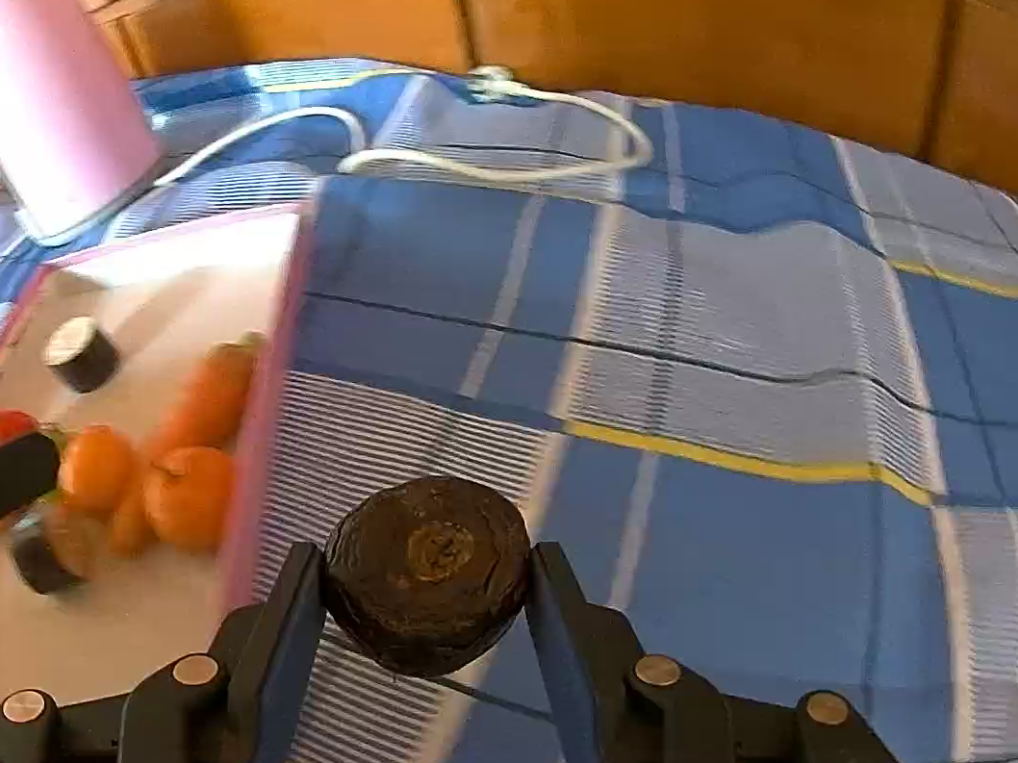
1. To carry the dark brown round fruit at (428, 562) over to the pink kettle, should the arm head toward the left side of the frame?
Yes.
2. In the horizontal range covered by the dark brown round fruit at (428, 562) and the pink kettle, is the pink kettle at the right or left end?
Left.
3. Sliding a ruler held flat across the picture from its top edge downward, which of the pink kettle or the tomato at (6, 423) does the ruler reach first?
The pink kettle.
4. Imagine walking toward the camera from a point far beyond both objects along its line of sight. Which would you reach second, the pink kettle or the tomato at (6, 423)?
The tomato.
5. Someone says the pink kettle is nearer to the camera than the dark brown round fruit at (428, 562). Are they right?
No.
